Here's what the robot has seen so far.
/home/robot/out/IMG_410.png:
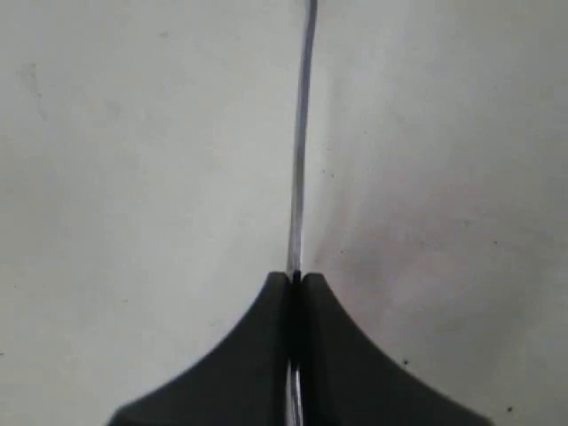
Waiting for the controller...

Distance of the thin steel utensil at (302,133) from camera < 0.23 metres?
yes
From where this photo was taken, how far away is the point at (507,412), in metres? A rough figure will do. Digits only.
0.15
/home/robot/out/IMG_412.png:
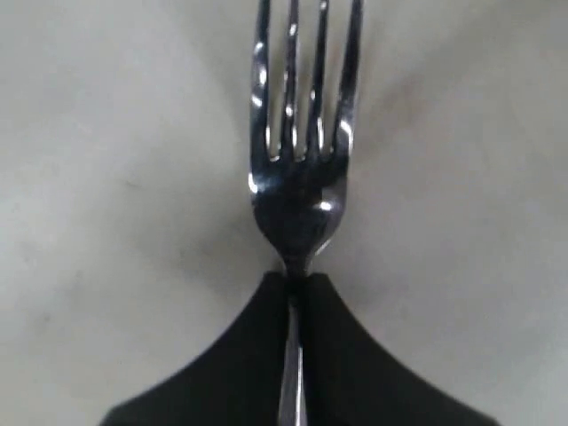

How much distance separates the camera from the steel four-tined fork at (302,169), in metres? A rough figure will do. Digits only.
0.11
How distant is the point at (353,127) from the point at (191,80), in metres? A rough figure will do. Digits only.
0.04
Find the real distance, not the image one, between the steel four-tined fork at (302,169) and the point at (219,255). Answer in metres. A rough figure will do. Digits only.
0.03
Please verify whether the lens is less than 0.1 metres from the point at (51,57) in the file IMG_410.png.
no
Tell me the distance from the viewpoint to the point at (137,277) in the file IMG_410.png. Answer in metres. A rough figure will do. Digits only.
0.18
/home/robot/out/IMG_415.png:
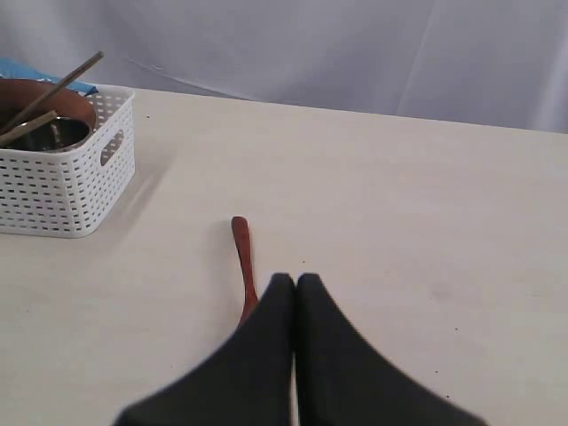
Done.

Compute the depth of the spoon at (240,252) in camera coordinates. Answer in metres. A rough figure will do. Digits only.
0.39
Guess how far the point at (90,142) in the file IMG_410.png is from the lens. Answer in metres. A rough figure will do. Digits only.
0.18
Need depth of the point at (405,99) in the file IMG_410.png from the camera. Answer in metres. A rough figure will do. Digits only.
0.16
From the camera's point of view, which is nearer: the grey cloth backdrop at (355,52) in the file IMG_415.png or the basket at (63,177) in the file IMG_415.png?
basket
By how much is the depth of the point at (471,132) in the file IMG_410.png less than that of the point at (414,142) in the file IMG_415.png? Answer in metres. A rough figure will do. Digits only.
0.44
